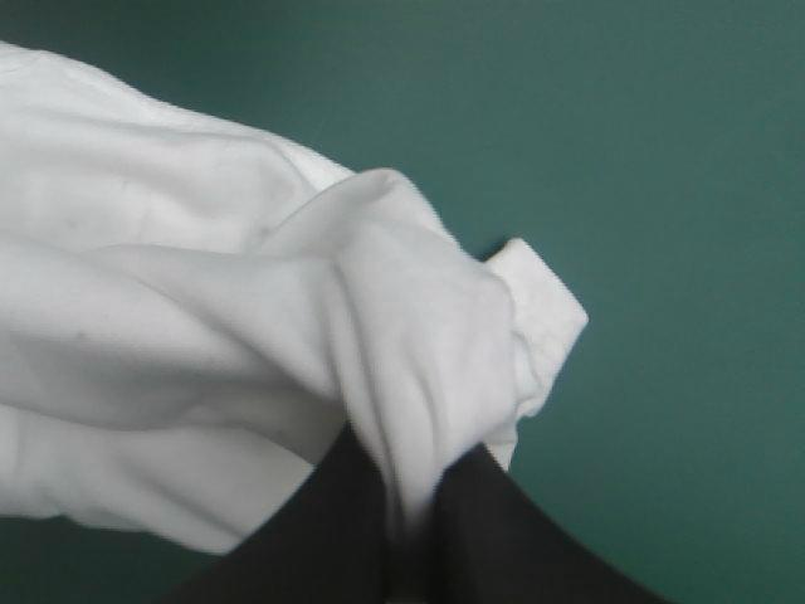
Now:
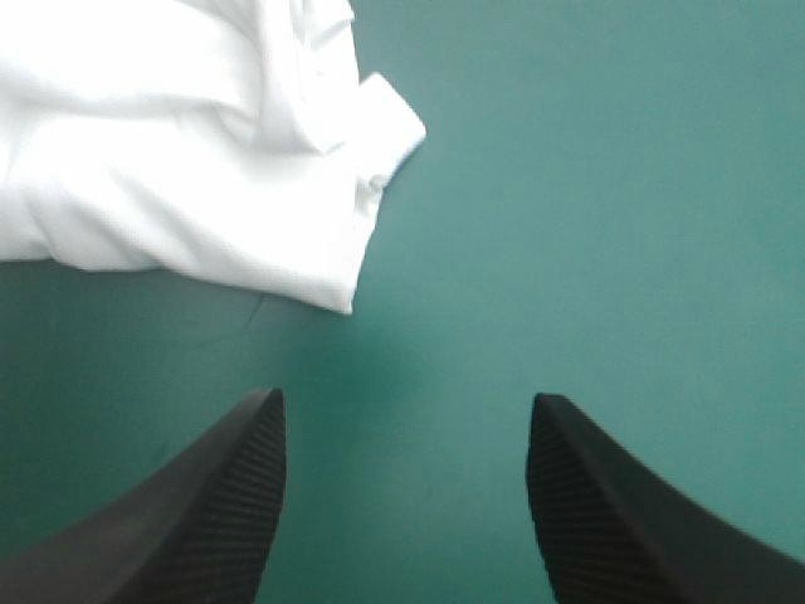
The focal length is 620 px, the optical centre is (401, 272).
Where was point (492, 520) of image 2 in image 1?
out of view
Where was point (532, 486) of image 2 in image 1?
on the gripper
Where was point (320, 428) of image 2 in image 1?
out of view
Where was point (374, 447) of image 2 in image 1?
out of view
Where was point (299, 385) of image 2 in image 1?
out of view
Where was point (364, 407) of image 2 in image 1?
out of view
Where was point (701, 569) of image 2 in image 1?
on the gripper
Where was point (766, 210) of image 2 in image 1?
out of view
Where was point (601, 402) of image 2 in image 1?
out of view
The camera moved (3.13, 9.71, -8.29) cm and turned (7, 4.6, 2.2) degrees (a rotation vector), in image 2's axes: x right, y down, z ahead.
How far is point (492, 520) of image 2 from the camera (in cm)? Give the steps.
Same point in image 1: out of view, so can't triangulate
Estimated depth ≈ 28.0 cm
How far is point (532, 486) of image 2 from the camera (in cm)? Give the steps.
Same point in image 1: it moves with the camera, so can't triangulate
Estimated depth ≈ 11.8 cm
